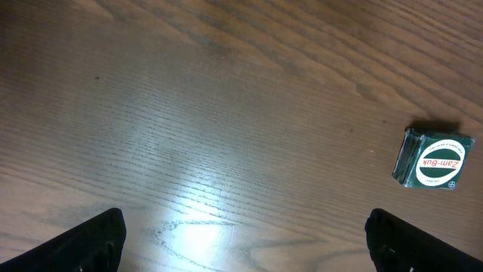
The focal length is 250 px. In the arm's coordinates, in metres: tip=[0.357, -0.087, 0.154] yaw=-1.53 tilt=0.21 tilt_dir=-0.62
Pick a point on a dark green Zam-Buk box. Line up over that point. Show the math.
Dark green Zam-Buk box: pixel (433, 153)
Spot straight below the gripper: (221, 123)
Gap right in the picture ≈ 0.222 m
Gap up in the picture ≈ -0.031 m
Picture right, in the arm's axes = (cos(yaw), sin(yaw)) = (cos(-1.53), sin(-1.53)) = (0.041, -0.999)
Picture up, in the arm's axes = (-sin(yaw), cos(yaw)) = (0.999, 0.041)
Move = gap right × picture right + gap up × picture up = 0.222 × (0.041, -0.999) + (-0.031) × (0.999, 0.041) = (-0.022, -0.223) m
New position = tip + move = (0.357, -0.087) + (-0.022, -0.223) = (0.335, -0.310) m
Distance to move = √((-0.022)² + (-0.223)²) = 0.224 m
Already lined up (within 0.02 m)? 0.224 ≥ 0.02, so no
